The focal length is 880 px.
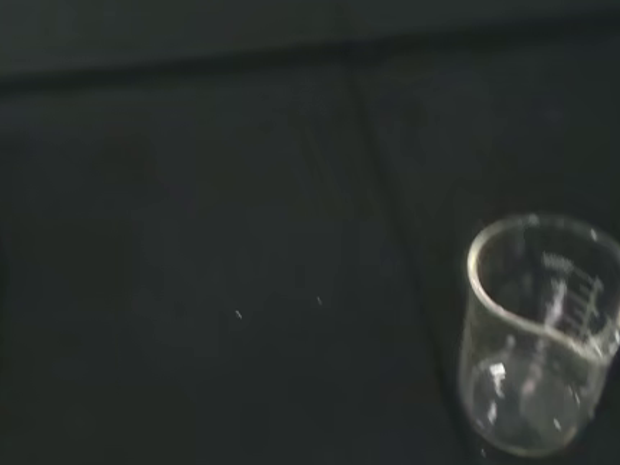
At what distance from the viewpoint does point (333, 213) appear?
53.1cm

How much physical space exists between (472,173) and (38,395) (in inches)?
11.42

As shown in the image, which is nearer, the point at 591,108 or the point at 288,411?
the point at 288,411

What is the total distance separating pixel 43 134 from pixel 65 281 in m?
0.134

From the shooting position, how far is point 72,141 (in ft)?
1.884

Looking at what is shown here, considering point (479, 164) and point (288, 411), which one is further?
point (479, 164)

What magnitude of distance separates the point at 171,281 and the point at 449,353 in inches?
6.18

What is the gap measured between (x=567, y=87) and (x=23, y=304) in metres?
0.391

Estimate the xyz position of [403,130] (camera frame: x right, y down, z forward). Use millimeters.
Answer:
(62, -68, 586)

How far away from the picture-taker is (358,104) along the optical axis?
1.984ft

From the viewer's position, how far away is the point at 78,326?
470mm

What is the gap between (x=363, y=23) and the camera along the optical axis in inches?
26.57

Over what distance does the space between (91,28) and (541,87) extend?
1.110ft

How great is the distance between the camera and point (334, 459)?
419 millimetres

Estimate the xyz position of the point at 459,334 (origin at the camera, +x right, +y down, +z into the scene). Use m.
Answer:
(0.079, 0.054, 0.470)

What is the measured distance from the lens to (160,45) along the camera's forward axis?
65.3cm

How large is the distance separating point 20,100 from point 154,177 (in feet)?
0.426

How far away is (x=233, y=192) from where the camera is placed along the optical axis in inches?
21.39

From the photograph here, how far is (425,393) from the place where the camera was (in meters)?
0.445

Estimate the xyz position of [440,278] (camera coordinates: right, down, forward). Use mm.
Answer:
(74, 26, 497)
